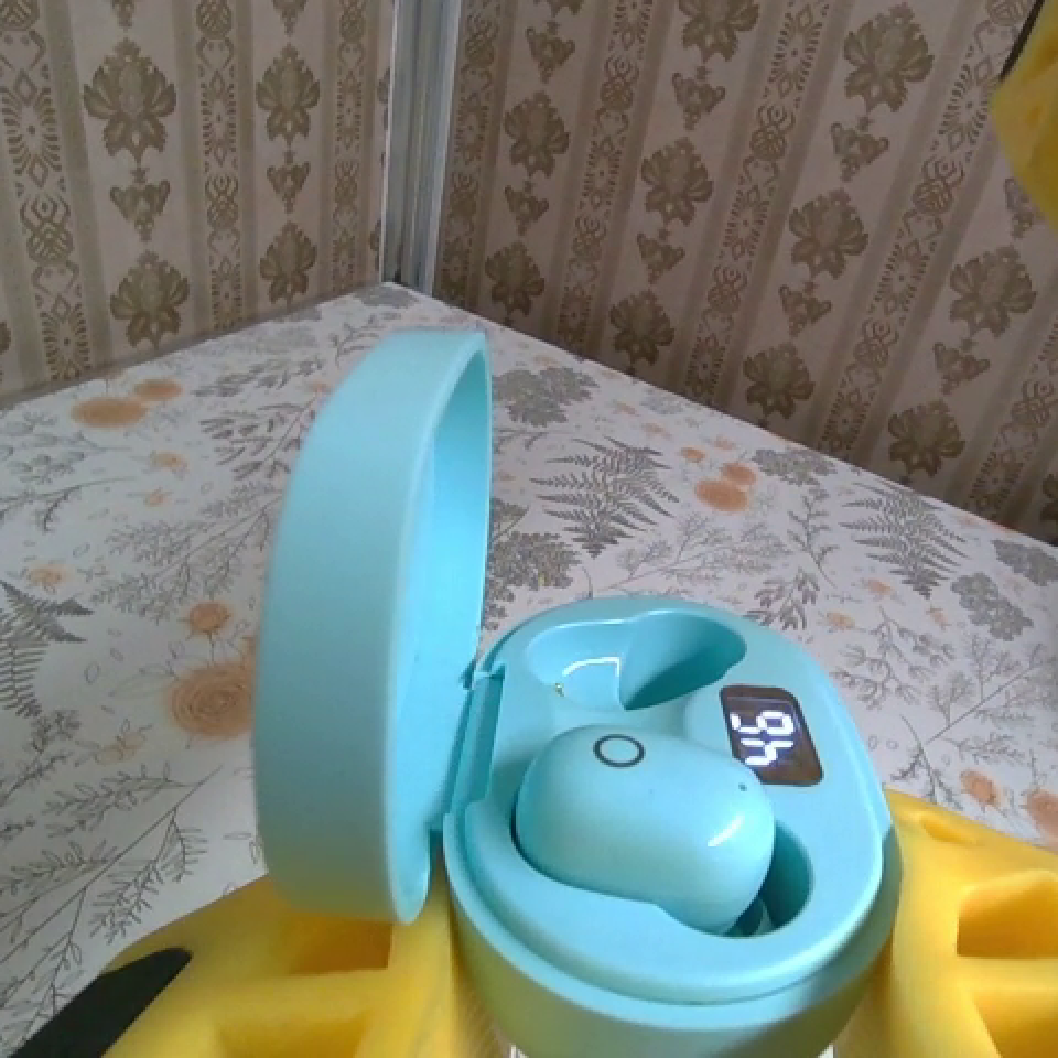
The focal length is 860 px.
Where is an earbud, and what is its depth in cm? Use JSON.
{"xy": [631, 814], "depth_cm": 6.4}
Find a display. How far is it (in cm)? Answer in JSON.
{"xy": [768, 732], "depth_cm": 8.3}
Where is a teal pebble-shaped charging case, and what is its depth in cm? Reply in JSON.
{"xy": [358, 605], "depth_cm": 5.3}
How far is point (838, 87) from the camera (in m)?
0.67
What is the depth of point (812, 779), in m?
0.08
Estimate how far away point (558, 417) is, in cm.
67.7
